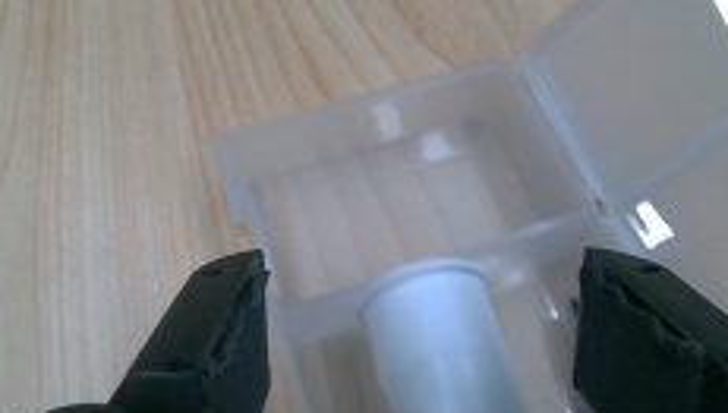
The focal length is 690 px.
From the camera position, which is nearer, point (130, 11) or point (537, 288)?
point (537, 288)

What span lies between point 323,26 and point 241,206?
2.35 inches

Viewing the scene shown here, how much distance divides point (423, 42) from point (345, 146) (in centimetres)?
4.0

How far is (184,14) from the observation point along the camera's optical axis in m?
0.186

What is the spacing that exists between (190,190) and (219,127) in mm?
19

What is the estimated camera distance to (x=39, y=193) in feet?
0.517

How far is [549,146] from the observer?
16.4 centimetres

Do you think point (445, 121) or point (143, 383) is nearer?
point (143, 383)

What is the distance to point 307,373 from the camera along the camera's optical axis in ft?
0.462

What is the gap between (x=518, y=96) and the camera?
173 millimetres

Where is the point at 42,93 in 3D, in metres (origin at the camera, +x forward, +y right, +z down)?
(0.171, -0.079, -0.028)

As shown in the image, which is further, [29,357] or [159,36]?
[159,36]

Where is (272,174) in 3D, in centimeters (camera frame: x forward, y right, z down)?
(16.3, -2.2, -0.7)

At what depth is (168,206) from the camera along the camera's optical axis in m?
0.158

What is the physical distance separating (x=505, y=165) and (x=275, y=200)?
0.056m

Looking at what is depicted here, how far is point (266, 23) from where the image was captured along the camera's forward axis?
0.611 feet

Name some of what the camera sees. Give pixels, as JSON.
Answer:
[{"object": "white tube", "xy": [452, 395]}]

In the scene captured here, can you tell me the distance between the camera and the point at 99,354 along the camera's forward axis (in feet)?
0.460
